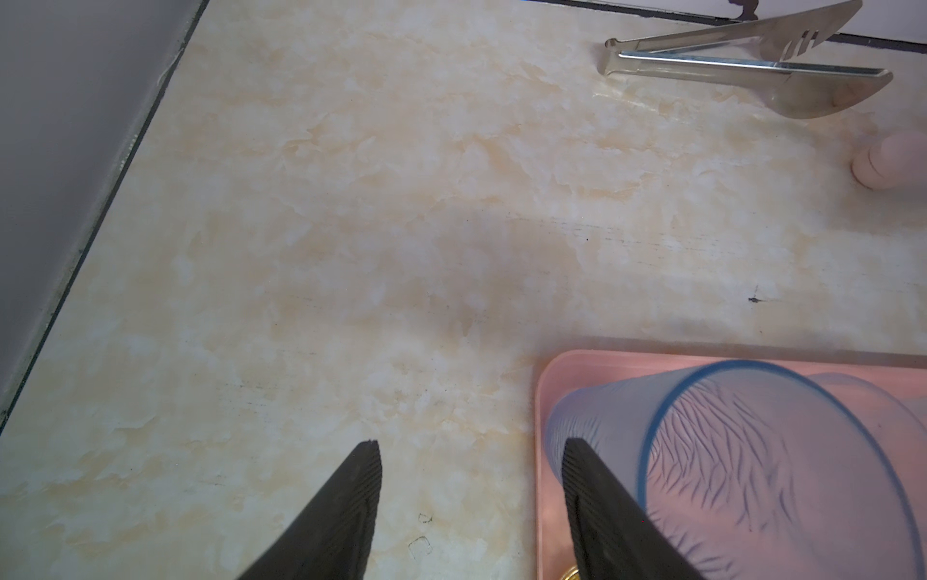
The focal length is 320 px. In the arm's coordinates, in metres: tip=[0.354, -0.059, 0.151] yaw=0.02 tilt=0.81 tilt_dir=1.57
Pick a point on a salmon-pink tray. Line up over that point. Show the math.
Salmon-pink tray: pixel (577, 369)
Going straight down, the gripper lands at: (460, 426)
Error right in the image ≈ 0.085 m
Error up in the image ≈ 0.035 m
Image right, in the arm's axes = (cos(yaw), sin(yaw)) = (cos(0.02), sin(0.02)) = (1.000, 0.020)
Image up, in the arm's axes = (-sin(yaw), cos(yaw)) = (-0.020, 1.000)
Move = error right × image right + error up × image up = 0.085 × (1.000, 0.020) + 0.035 × (-0.020, 1.000) = (0.084, 0.037) m
Target = tip + move = (0.354, -0.059) + (0.084, 0.037) = (0.438, -0.022) m
Length of the move = √(0.084² + 0.037²) = 0.092 m
Lined up to begin with (within 0.02 m)? 0.092 ≥ 0.02, so no
